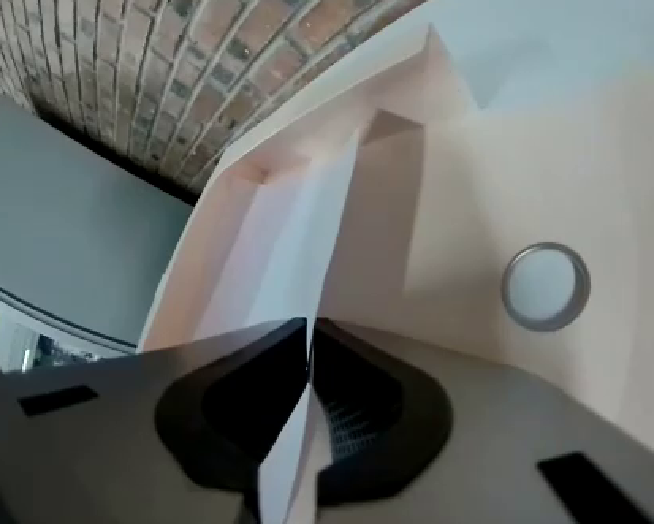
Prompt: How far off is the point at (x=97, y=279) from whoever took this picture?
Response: About 20.7 inches

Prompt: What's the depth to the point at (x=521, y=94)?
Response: About 3.2 inches

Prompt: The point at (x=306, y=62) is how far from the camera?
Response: About 10.3 inches

